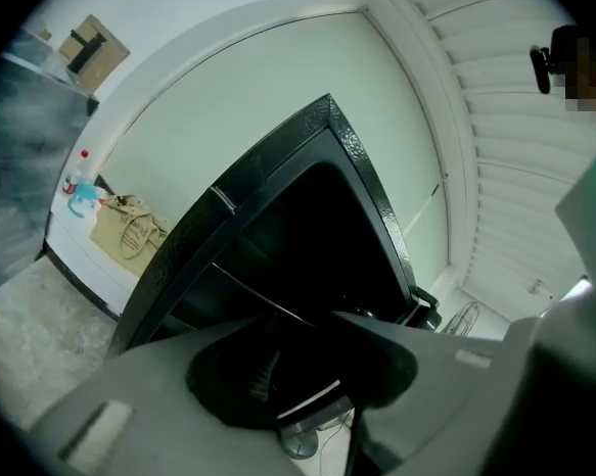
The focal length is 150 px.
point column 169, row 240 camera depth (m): 0.080
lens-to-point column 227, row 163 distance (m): 0.560
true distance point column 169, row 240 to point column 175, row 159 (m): 0.654
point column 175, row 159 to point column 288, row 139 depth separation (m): 0.395
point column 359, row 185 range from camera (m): 0.113
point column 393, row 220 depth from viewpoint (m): 0.138
